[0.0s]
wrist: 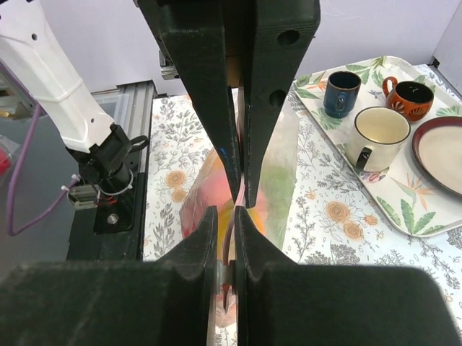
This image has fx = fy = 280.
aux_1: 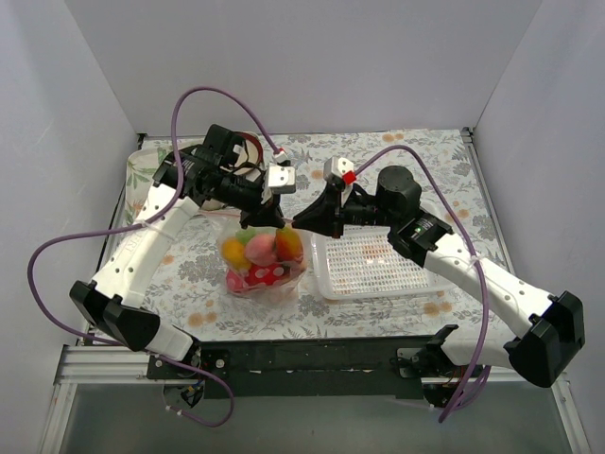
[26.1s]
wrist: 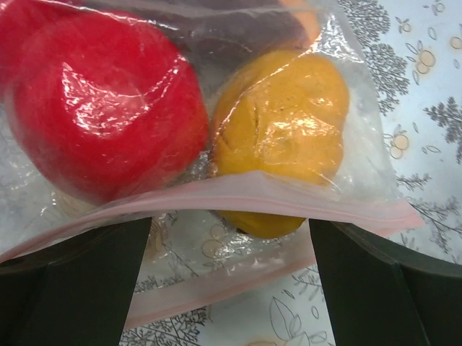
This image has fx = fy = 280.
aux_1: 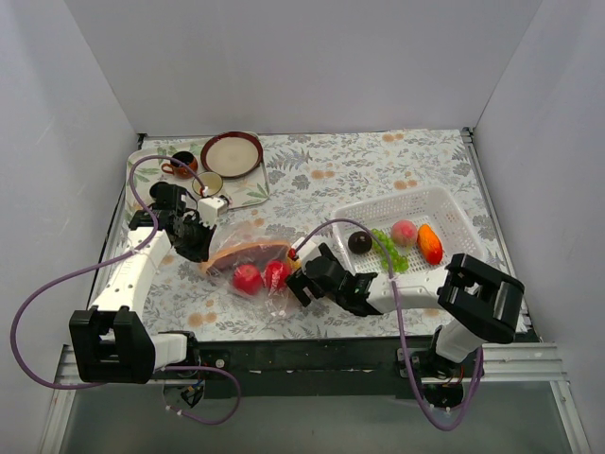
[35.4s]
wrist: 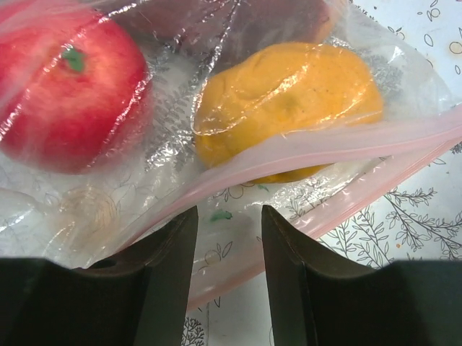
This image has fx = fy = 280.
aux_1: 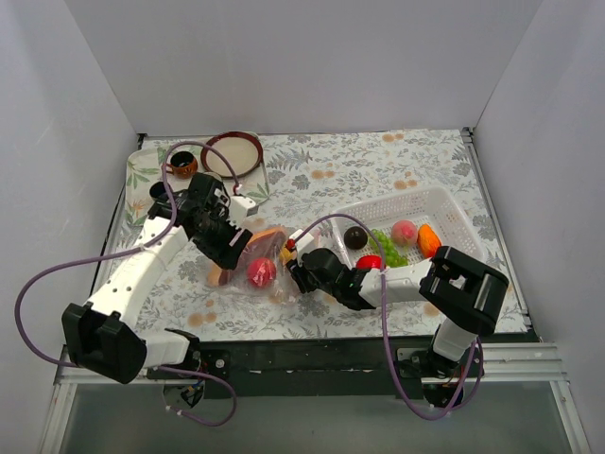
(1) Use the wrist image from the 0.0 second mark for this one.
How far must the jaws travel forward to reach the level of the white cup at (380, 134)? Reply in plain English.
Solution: Moving straight along its axis, the tool tip reaches the level of the white cup at (380, 134) after 29.2 cm.
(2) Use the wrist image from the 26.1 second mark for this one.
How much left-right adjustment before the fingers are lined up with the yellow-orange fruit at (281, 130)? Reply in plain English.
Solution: Taken left-right from the claw, the yellow-orange fruit at (281, 130) is located 2.4 cm to the right.
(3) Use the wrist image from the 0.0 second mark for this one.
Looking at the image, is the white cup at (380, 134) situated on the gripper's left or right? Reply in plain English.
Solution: Relative to the end effector, the white cup at (380, 134) falls on the right.
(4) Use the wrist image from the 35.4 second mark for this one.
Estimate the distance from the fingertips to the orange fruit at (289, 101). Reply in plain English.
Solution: The distance separating the orange fruit at (289, 101) from the fingertips is 6.3 cm.
